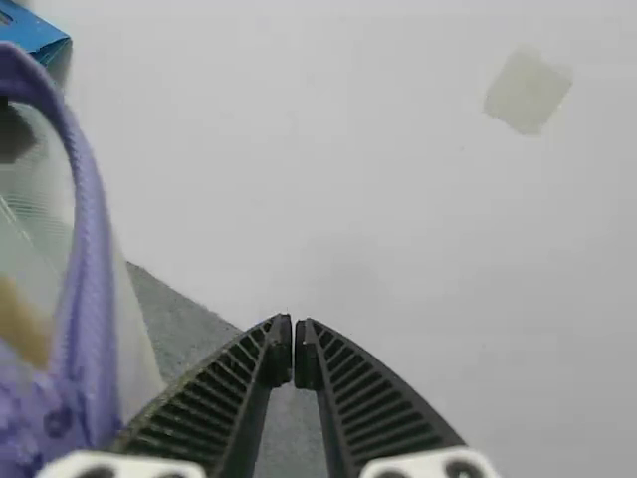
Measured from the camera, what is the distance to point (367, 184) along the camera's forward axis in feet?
1.470

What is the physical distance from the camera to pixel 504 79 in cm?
39.6

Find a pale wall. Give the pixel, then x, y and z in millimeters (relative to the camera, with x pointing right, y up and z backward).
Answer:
[398,149], at (68, 87, -433)

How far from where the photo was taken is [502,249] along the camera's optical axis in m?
0.425

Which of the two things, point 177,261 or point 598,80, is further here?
point 177,261

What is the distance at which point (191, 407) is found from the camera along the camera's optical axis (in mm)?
91

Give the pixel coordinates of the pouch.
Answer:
[77, 260]

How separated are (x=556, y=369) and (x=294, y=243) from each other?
0.288 m

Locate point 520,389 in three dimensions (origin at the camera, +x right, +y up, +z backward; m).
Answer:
(0.191, -0.149, -0.448)

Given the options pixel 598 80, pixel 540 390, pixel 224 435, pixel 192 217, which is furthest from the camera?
pixel 192 217

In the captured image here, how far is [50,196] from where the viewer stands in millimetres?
552

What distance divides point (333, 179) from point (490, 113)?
6.22 inches

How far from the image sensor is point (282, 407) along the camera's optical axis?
0.439m

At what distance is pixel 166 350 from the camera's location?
0.443m

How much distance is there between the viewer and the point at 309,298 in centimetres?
49.3

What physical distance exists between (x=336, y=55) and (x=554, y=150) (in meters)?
0.218

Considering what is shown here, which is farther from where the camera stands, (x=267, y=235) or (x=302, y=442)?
(x=267, y=235)

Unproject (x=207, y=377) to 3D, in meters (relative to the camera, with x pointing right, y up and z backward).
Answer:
(-0.027, -0.031, -0.100)

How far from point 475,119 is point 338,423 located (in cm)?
37.6
